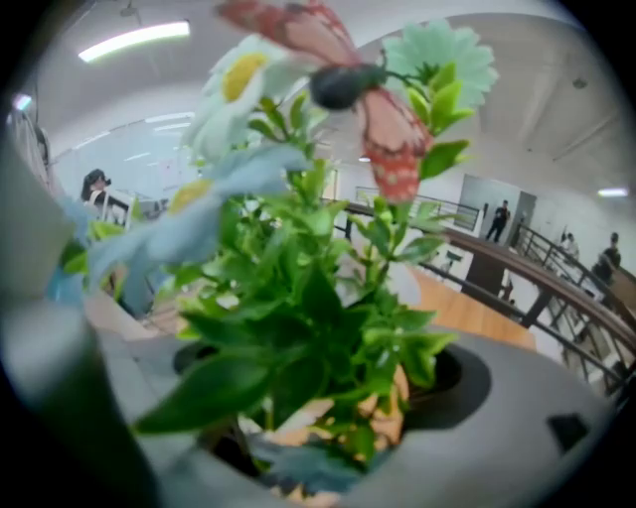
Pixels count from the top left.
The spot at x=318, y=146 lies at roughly 460.7 cm from the camera.
